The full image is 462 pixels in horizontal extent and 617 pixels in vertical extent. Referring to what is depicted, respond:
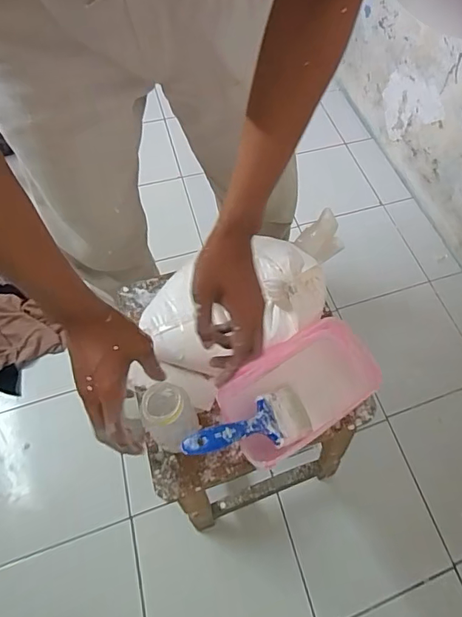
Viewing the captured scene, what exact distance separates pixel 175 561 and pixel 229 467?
20.90 inches

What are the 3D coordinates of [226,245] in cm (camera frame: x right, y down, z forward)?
(-0.2, -6.8, 45.1)

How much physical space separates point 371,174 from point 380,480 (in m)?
0.948

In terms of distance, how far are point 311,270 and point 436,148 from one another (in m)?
0.878

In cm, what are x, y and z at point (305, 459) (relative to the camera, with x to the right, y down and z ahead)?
(15.4, 28.4, 93.0)

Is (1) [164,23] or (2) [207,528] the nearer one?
(1) [164,23]

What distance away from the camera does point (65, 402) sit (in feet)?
3.916

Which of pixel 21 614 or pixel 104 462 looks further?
pixel 104 462

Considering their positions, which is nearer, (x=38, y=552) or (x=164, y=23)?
(x=164, y=23)

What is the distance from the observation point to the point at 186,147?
149.4 cm

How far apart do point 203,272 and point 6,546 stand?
2.890 ft

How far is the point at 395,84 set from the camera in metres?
1.291

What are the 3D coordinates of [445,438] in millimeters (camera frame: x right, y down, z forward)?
(523, 301, 1092)

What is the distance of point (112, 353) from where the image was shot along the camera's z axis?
49.3cm

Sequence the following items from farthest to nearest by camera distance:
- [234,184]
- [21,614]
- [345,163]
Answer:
[345,163] → [21,614] → [234,184]

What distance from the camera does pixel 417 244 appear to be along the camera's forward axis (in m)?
1.329

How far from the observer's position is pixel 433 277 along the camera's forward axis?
1274mm

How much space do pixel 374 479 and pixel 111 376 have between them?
2.628 ft

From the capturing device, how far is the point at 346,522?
1.042 m

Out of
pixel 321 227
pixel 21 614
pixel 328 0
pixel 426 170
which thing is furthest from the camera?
pixel 426 170

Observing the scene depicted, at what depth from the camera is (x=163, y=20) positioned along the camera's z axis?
1.422 ft

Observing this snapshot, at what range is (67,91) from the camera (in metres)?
0.509

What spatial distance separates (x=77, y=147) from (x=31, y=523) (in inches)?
33.28
